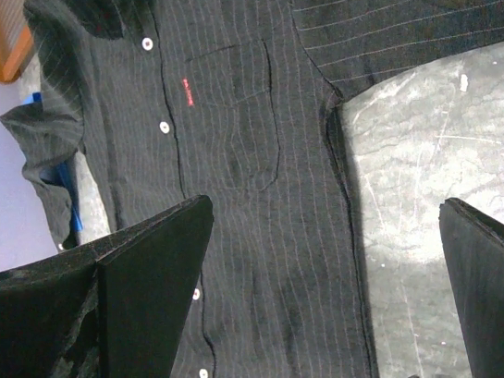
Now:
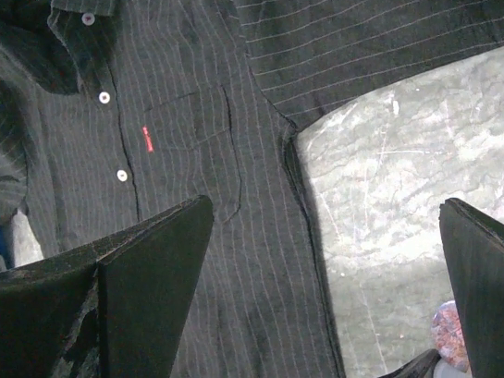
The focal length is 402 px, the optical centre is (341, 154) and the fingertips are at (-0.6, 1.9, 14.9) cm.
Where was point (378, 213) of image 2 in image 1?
[430, 206]
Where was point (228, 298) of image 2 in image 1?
[262, 267]
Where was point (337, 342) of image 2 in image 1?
[371, 333]
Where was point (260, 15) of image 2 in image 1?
out of view
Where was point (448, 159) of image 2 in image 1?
out of view
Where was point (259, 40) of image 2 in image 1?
out of view
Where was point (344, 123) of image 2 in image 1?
[398, 96]
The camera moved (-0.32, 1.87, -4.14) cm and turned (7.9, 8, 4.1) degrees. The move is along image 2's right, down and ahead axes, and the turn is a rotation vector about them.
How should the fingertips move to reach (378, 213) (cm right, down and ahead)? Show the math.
In image 1: (430, 206)
Lens distortion: small
Corrected for the turn = (430, 206) rotated by (-7.9, -8, -4.1) degrees = (380, 257)
Disparity in y = 257 − 213 = 44 px
Pixels from centre = 257 − 154 = 103 px
Depth = (focal length × move down − pixels from centre × move ahead) / disparity = (402 × 1.87 − 103 × (-4.14)) / 44 = (751.74 − (-426.42)) / 44 = 1178.16 / 44 = 26.8 cm
Right of the camera = (x − centre x) × depth / focal length = (378 − 341) × 26.8 / 402 = 2.5 cm
Down from the camera = (y − centre y) × depth / focal length = (213 − 154) × 26.8 / 402 = 3.9 cm
Offset = (right, down, depth) − fingertips = (2.5, 3.9, 26.8) − (-0.6, 1.9, 14.9) = (3.1, 2.0, 11.9) cm
Between the fingers? no
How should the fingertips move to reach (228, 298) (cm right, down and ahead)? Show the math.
In image 1: (262, 267)
Lens distortion: small
Corrected for the turn = (262, 267) rotated by (-7.9, -8, -4.1) degrees = (207, 344)
Disparity in y = 344 − 298 = 46 px
Pixels from centre = 344 − 154 = 190 px
Depth = (focal length × move down − pixels from centre × move ahead) / disparity = (402 × 1.87 − 190 × (-4.14)) / 46 = (751.74 − (-786.6)) / 46 = 1538.34 / 46 = 33.4 cm
Right of the camera = (x − centre x) × depth / focal length = (228 − 341) × 33.4 / 402 = -9.4 cm
Down from the camera = (y − centre y) × depth / focal length = (298 − 154) × 33.4 / 402 = 12.0 cm
Offset = (right, down, depth) − fingertips = (-9.4, 12.0, 33.4) − (-0.6, 1.9, 14.9) = (-8.8, 10.1, 18.5) cm
Between the fingers? no
